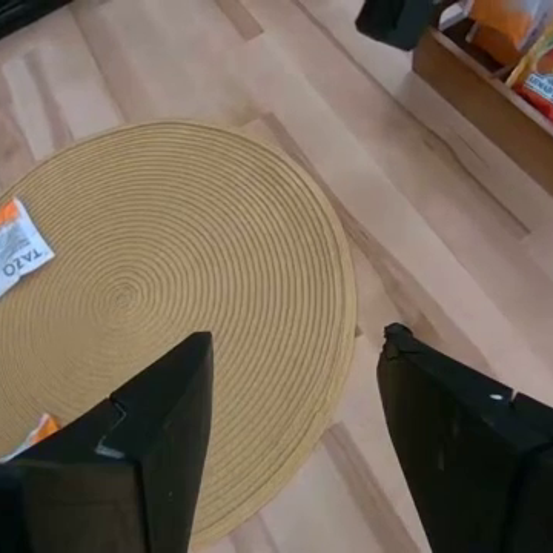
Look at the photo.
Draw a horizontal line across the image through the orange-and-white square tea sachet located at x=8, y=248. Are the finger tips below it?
Yes.
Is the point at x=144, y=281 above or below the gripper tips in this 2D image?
The point at x=144, y=281 appears above the gripper tips in the 2D image.
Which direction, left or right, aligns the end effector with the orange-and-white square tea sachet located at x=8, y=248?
From what I can see, left.
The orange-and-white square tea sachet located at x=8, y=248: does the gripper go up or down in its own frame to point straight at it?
It's down.
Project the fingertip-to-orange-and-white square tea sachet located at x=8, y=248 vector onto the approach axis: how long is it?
It's 0.321 m.
